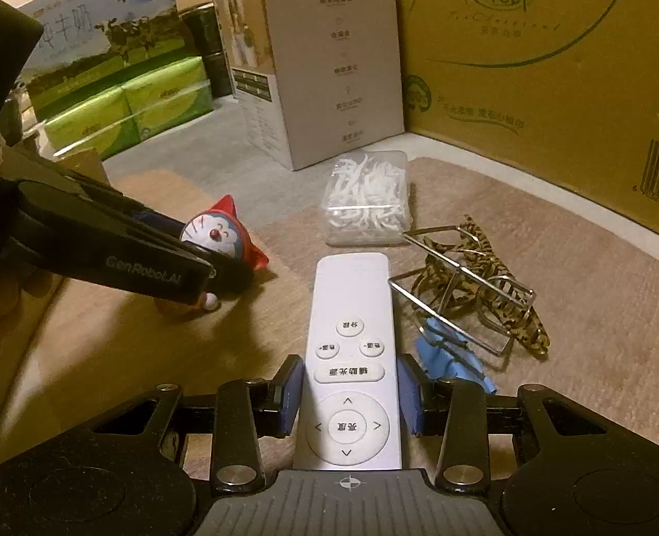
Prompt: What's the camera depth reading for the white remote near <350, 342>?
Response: 14.3cm

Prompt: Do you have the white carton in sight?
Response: yes

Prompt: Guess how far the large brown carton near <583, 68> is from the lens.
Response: 20.3cm

